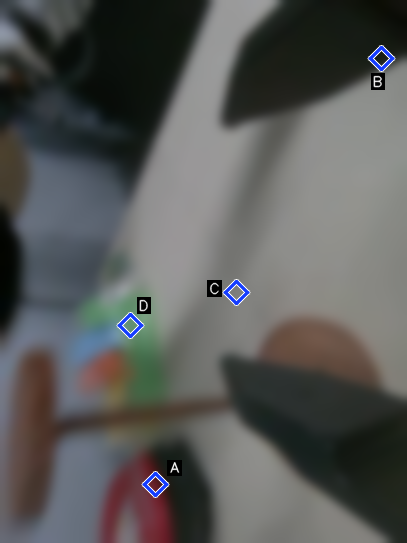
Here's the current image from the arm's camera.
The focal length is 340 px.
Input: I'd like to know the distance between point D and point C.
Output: 258mm.
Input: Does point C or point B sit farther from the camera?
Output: Point C.
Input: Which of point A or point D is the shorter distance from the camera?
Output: Point A.
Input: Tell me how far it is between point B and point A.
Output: 494mm.
